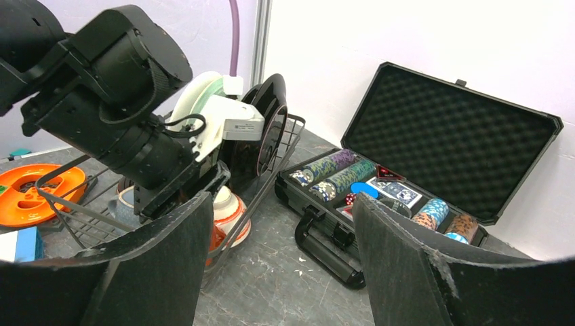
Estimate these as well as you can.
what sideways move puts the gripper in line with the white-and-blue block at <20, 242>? Left 13.3 in.
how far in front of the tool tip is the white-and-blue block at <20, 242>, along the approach Approx. 3.0 in.
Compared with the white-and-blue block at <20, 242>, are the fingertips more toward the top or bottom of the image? Top.
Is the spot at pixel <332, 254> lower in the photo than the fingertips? Yes.
